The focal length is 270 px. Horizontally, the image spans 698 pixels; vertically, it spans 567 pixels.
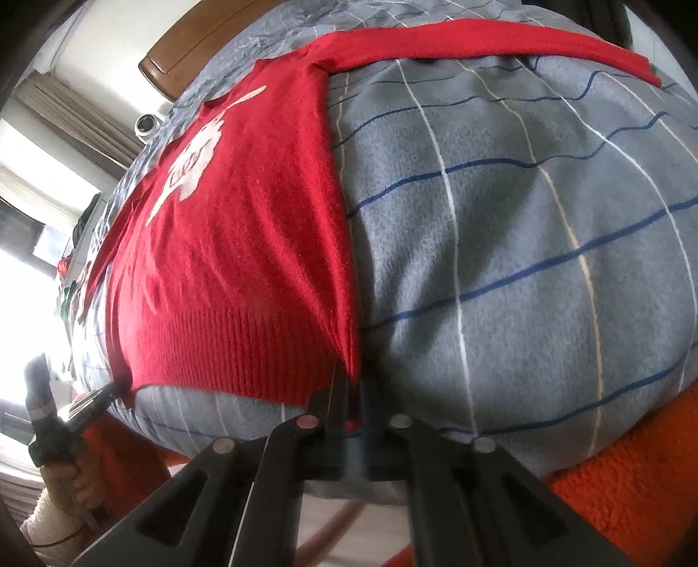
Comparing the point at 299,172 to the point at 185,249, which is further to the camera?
the point at 185,249

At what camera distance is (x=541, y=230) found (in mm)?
74

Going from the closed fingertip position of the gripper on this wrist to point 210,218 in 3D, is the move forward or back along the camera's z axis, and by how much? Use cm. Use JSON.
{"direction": "forward", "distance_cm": 2.2}

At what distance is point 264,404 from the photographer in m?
0.119

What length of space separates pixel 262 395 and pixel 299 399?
2.0cm

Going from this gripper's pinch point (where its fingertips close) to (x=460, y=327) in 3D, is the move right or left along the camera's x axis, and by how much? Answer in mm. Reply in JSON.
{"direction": "right", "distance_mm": 35}

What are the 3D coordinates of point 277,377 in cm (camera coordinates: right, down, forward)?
(-3.3, 3.5, 11.4)

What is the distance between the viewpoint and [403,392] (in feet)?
0.309

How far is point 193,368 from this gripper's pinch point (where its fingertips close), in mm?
93

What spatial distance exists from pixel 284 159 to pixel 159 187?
263 mm

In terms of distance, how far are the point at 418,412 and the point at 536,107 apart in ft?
0.536

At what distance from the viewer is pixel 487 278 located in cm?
8.1

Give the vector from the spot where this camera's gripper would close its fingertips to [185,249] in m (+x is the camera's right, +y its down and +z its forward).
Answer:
(-0.113, -0.071, 0.025)

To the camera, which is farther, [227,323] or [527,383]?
[227,323]

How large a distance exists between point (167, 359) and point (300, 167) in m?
0.145

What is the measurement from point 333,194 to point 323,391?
8.5cm

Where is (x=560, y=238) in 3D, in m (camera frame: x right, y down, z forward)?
(0.071, -0.021, 0.069)

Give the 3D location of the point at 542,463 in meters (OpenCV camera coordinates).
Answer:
(0.072, 0.062, 0.068)

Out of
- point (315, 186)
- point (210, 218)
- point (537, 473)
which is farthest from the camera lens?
point (210, 218)

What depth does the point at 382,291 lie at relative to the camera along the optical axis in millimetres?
98

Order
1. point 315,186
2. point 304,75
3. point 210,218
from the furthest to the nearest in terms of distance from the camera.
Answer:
point 304,75, point 210,218, point 315,186

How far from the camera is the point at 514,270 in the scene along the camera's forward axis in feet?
0.252

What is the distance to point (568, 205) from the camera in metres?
0.070

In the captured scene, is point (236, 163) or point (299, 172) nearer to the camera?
point (299, 172)

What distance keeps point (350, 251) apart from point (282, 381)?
6.4cm

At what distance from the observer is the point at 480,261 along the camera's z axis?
0.273ft

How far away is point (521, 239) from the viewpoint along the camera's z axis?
7.7cm
